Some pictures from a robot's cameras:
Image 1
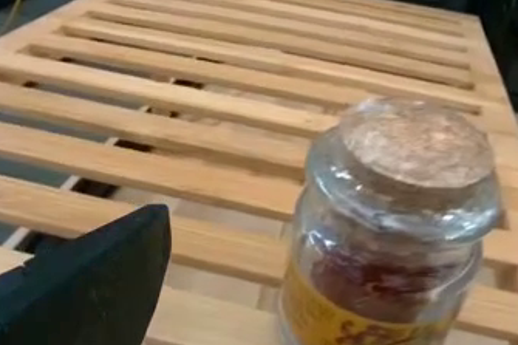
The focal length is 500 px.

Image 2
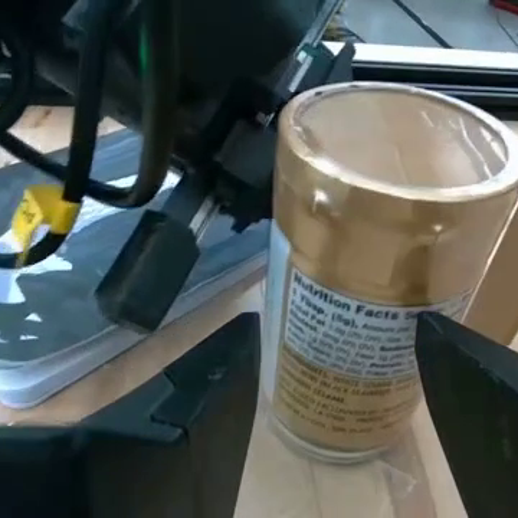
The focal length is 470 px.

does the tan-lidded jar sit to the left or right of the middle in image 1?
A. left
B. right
B.
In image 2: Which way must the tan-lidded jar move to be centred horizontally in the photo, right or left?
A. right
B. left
B.
